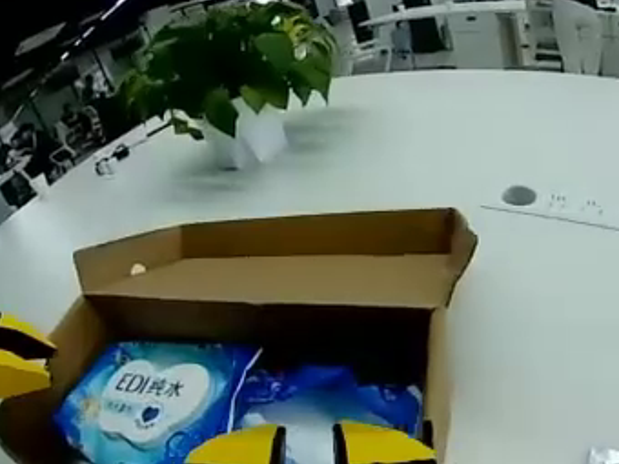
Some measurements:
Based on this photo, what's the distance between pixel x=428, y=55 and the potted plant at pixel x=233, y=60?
4157 millimeters
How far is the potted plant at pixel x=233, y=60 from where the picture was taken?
522 millimeters
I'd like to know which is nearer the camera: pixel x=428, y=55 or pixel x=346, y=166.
Pixel x=346, y=166
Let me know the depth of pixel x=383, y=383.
196 millimeters
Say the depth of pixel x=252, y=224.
382 millimeters
